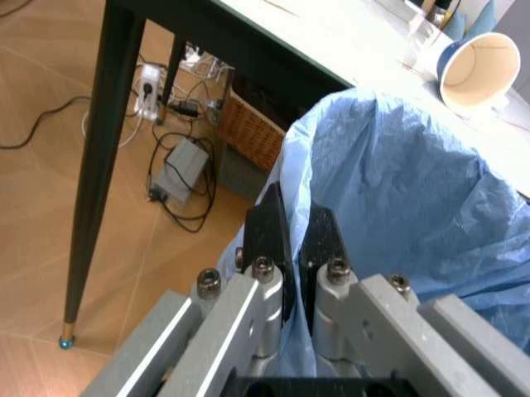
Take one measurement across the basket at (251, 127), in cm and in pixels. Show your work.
Actual size: about 17.9 cm
Edge pixels: (234, 150), (262, 114)
Apparent size = sqrt((262 - 234)^2 + (150 - 114)^2) = 46 px
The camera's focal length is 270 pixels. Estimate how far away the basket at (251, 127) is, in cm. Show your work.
Depth = focal length * actual size / apparent size = 270 * 17.9 / 46 = 105.1 cm
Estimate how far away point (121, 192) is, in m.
0.964
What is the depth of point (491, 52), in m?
0.378
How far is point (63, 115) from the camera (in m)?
1.013
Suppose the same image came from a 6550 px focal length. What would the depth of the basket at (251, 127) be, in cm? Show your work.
Depth = focal length * actual size / apparent size = 6550 * 17.9 / 46 = 2548.8 cm
